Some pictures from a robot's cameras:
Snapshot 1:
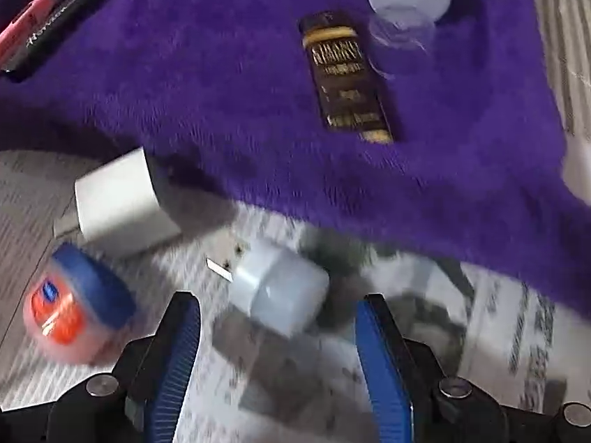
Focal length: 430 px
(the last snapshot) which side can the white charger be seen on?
Left.
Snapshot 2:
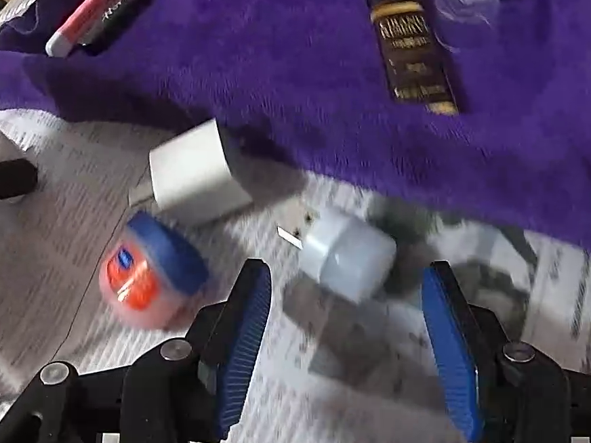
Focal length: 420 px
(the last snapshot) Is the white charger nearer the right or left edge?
Left.
